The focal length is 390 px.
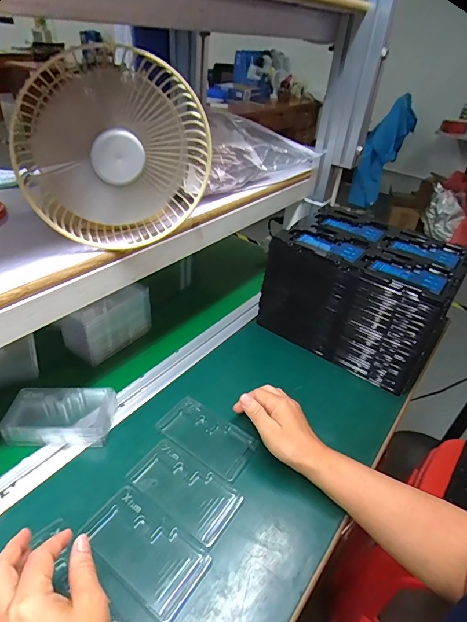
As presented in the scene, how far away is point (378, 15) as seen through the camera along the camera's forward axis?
0.593m

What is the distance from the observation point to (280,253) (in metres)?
0.629

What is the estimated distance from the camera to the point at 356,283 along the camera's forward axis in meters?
0.572

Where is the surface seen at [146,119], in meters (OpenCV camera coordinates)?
(-0.098, -0.217, 0.438)

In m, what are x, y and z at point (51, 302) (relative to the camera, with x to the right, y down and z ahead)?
(-0.196, -0.009, 0.419)

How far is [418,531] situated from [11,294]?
0.477m

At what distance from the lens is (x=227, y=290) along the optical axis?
44.92 inches

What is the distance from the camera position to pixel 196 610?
370 millimetres

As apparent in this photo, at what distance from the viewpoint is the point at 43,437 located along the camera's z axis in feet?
1.627

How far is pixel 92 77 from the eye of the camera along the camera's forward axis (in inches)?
15.22

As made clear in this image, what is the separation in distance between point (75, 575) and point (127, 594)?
9.0 cm

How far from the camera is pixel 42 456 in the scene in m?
0.486

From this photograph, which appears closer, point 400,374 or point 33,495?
point 33,495

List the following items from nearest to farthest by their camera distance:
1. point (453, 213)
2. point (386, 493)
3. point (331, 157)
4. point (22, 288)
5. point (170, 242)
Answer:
1. point (22, 288)
2. point (386, 493)
3. point (170, 242)
4. point (331, 157)
5. point (453, 213)

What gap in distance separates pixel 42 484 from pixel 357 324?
47.9cm

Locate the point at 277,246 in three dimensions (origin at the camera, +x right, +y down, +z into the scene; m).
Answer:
(0.072, -0.104, 0.628)

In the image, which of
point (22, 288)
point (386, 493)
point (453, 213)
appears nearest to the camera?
point (22, 288)

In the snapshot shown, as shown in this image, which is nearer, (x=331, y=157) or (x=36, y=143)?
(x=36, y=143)

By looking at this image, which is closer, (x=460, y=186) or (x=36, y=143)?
(x=36, y=143)

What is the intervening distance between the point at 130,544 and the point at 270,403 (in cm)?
21.9

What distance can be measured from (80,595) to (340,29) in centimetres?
80.8

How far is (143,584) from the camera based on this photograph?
1.251 ft

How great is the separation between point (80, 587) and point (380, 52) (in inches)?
30.57
